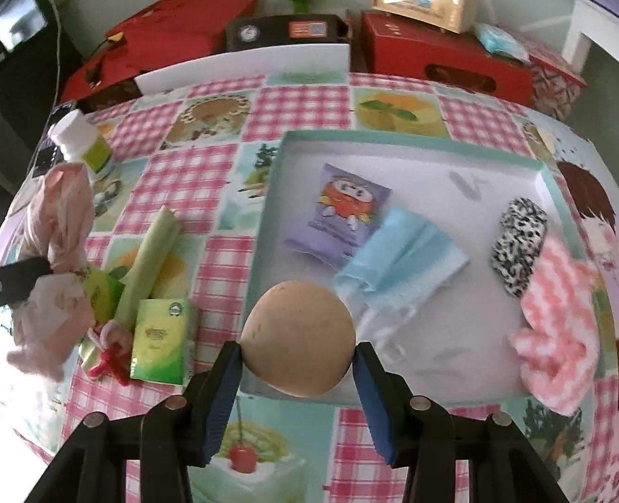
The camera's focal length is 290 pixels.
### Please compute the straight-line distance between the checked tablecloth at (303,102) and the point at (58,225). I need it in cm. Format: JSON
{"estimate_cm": 31.8}

